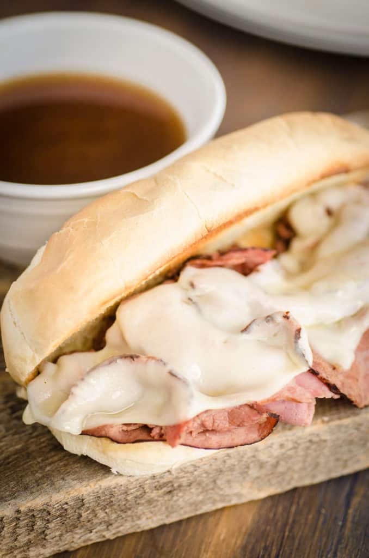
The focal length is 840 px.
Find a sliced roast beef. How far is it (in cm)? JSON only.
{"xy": [198, 429], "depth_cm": 29.4}
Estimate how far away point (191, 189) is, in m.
0.32
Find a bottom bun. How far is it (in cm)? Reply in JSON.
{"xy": [130, 454], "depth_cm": 29.5}
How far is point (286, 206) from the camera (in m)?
0.36
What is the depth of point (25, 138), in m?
0.38
